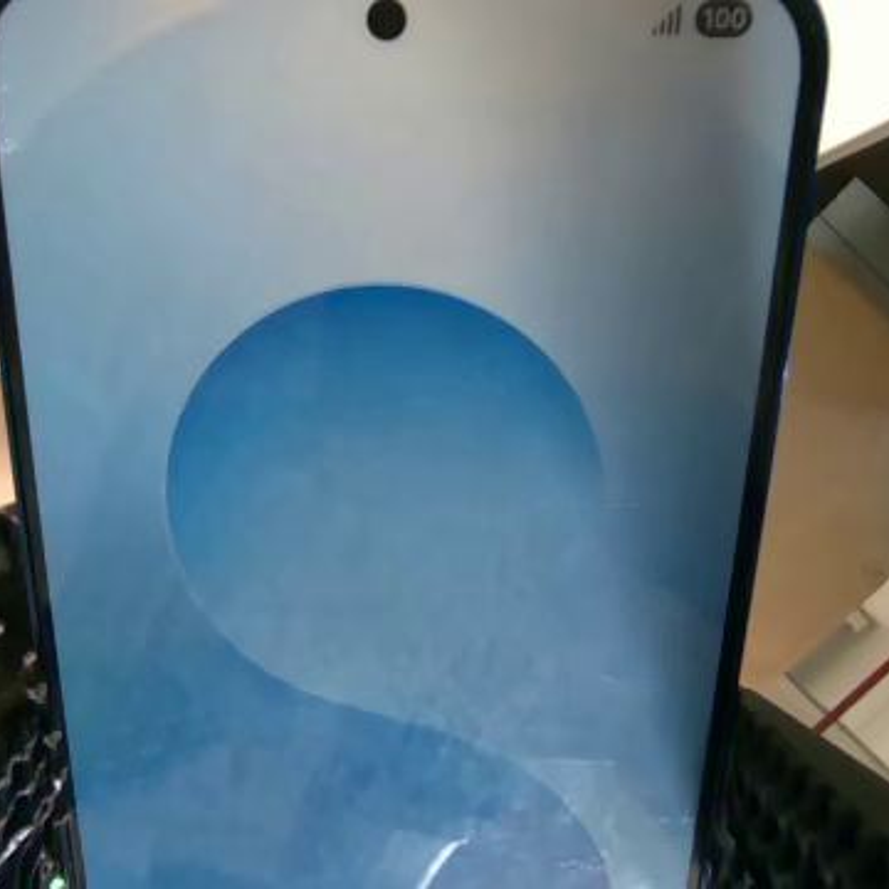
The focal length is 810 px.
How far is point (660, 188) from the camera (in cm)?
7.6
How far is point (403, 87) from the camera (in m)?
0.074
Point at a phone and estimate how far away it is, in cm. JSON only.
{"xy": [396, 233], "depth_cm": 7.8}
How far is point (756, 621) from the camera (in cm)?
90.4
